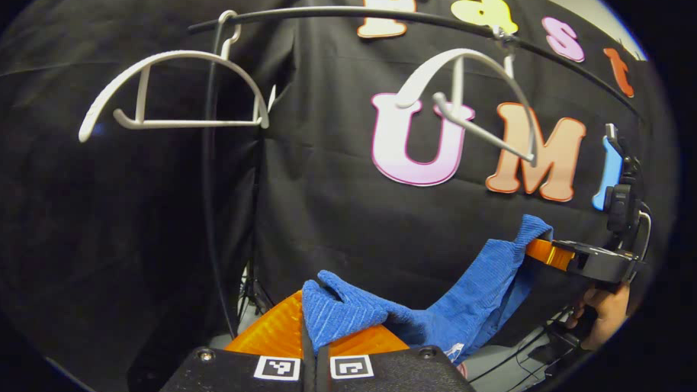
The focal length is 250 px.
Looking through the camera, the dark rail at (360, 13) is about two hundred eleven millimetres away.
The distance from the dark rail at (360, 13) to the spot at pixel (278, 39) is five hundred eighty-five millimetres.
The real-world distance between the spot at pixel (300, 224) and the spot at pixel (353, 316) is approximately seven hundred forty-four millimetres.
